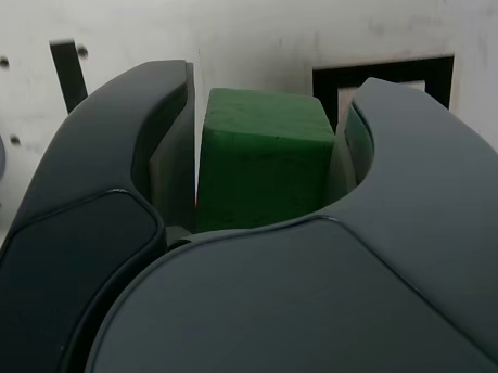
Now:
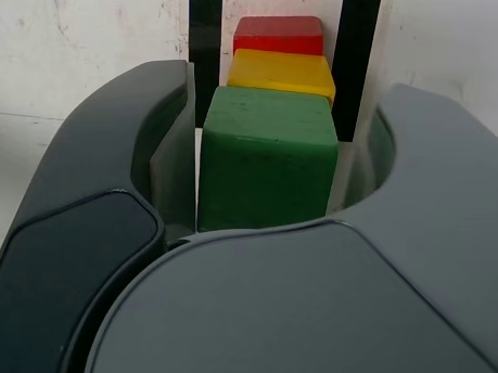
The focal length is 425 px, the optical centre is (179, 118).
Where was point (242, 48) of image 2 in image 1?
hidden
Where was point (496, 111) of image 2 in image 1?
out of view
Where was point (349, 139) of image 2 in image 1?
hidden
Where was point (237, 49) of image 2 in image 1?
hidden
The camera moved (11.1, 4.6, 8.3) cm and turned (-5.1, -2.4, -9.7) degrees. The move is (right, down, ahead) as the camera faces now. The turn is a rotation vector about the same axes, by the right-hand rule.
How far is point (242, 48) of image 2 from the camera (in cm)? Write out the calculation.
Match in image 1: hidden, so can't triangulate
Depth by eye ≈ 19.7 cm
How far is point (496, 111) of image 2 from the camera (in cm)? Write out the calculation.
Match in image 1: out of view, so can't triangulate
Depth by eye ≈ 22.2 cm
